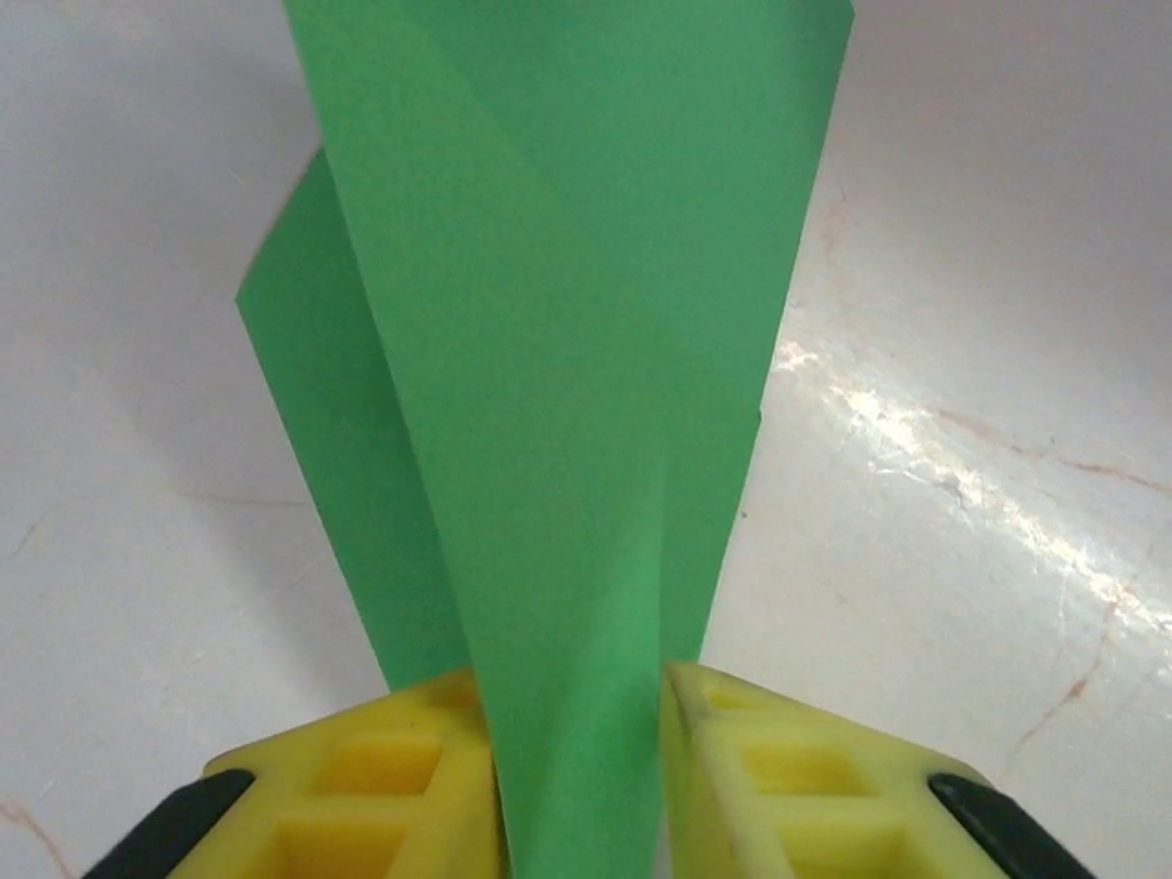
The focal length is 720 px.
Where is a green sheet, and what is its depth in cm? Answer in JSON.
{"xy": [575, 182], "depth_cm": 13.2}
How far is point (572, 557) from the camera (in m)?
0.095
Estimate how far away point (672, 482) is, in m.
0.111
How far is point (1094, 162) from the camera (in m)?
0.134
